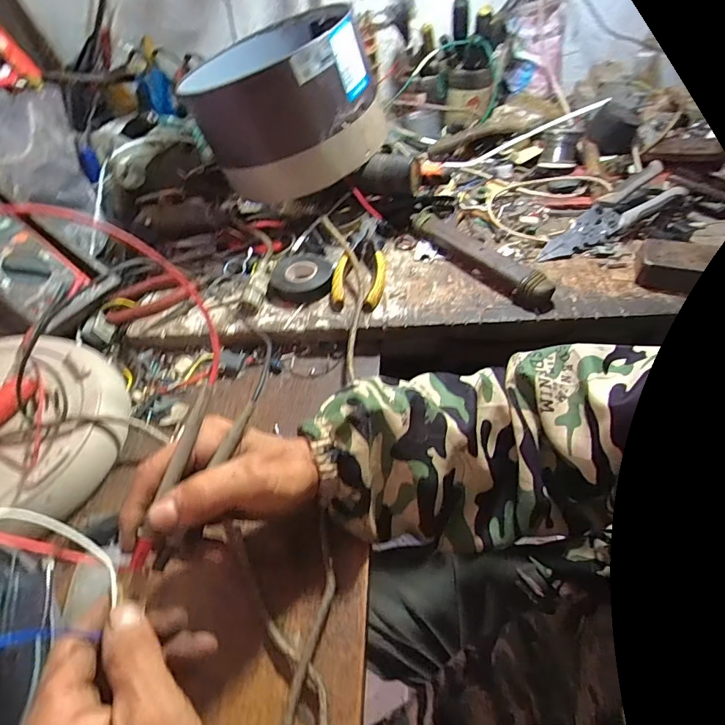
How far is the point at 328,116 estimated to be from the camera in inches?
20.30

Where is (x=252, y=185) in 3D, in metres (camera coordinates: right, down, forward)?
(-0.137, -0.220, 0.556)

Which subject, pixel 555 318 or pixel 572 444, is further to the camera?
pixel 555 318

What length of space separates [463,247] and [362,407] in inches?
11.61

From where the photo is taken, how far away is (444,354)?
0.518 metres

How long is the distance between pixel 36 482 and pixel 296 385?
0.778 ft

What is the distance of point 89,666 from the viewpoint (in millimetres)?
219

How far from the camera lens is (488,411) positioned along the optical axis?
0.401 meters

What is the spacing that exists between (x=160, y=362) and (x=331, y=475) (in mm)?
291

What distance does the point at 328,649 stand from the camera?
1.020ft

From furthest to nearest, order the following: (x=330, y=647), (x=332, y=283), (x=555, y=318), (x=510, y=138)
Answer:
(x=510, y=138)
(x=332, y=283)
(x=555, y=318)
(x=330, y=647)

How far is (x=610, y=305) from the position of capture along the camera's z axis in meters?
0.482

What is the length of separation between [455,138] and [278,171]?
1.126 feet

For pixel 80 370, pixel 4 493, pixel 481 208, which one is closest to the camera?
pixel 4 493

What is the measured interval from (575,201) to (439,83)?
35.6 centimetres

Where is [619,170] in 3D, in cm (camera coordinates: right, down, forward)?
(36.9, -27.6, 64.0)

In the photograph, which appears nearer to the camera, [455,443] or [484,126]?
[455,443]

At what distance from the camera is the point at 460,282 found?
52.9cm

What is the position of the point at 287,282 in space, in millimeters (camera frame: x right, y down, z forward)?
(-88, -94, 521)

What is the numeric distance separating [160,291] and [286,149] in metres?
0.241

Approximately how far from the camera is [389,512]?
0.358m

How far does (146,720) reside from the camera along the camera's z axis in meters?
0.198

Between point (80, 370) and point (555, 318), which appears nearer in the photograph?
point (80, 370)
